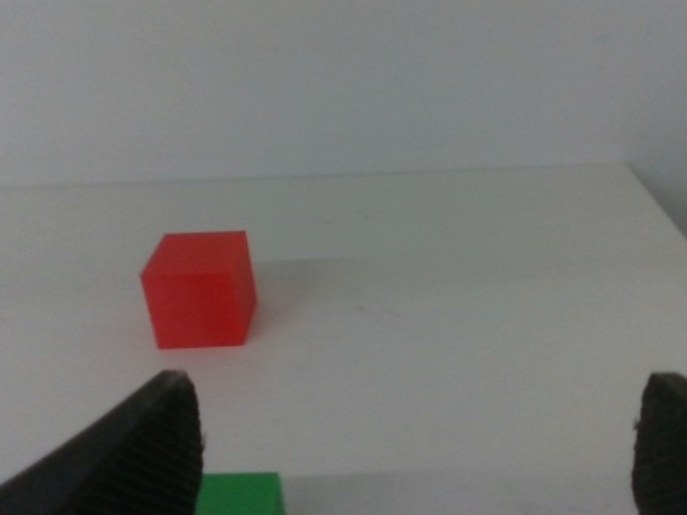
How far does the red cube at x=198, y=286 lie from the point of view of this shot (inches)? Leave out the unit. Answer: 16.2
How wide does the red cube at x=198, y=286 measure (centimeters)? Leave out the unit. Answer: 6.4
